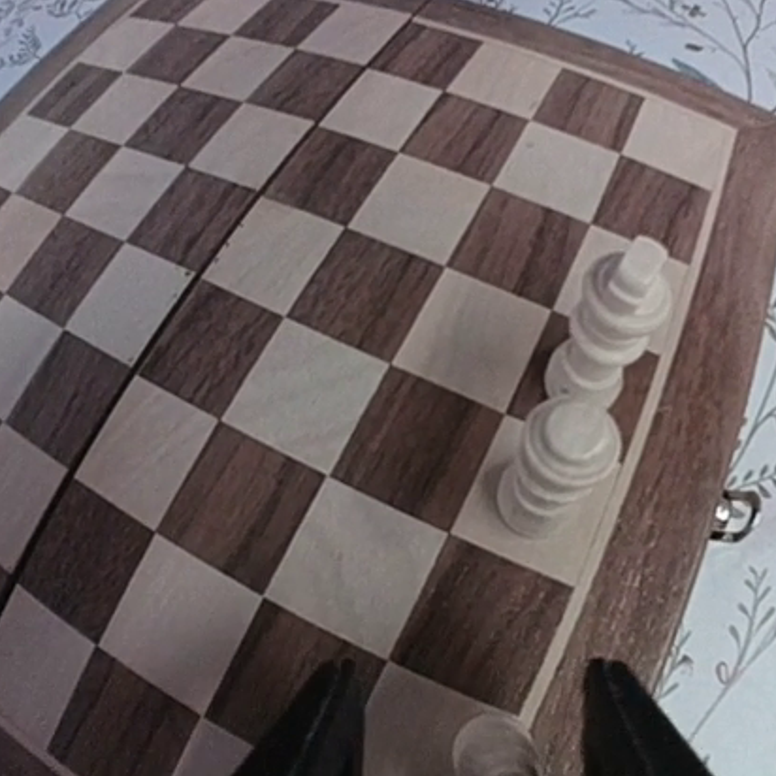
In the hand cam, gripper up or down to aim squarely at the pale pawn at (571, 447)?
Up

Tell me which way, left or right, the TCP should go for the board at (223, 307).
Left

In which lateral direction, left or right, does the pale pawn at (571, 447) sit relative to the gripper?
Right

What's the remaining forward stroke to the pale pawn at (571, 447)? A rough figure will do.
About 18 mm

How far do you have to raise or lower the gripper, in its own frame, to point straight at the board? A rough figure will do.
Up by 33 mm

